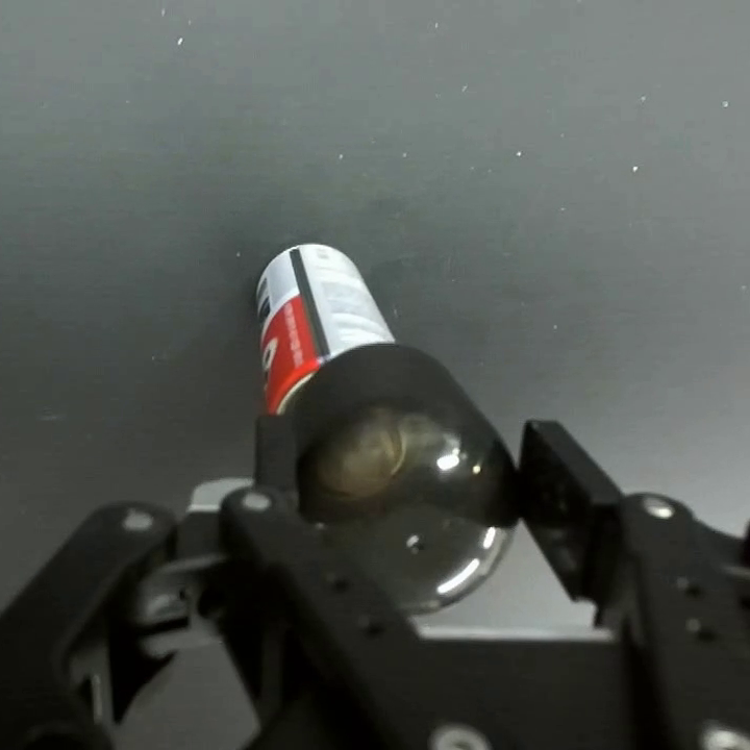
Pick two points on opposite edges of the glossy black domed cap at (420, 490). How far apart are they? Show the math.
True size ≈ 5.9 cm
Opposite edges: (312, 378), (494, 567)
Apparent size = √((494 - 312)² + (567 - 378)²) = 262 px
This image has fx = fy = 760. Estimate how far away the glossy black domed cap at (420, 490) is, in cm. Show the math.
Depth = focal length · true size / apparent size = 760 · 5.9 / 262 = 17.1 cm
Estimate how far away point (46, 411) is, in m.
0.398
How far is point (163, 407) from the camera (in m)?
0.401
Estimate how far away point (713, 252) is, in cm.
38.1
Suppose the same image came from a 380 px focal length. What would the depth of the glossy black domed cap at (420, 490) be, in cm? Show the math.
Depth = focal length · true size / apparent size = 380 · 5.9 / 262 = 8.6 cm
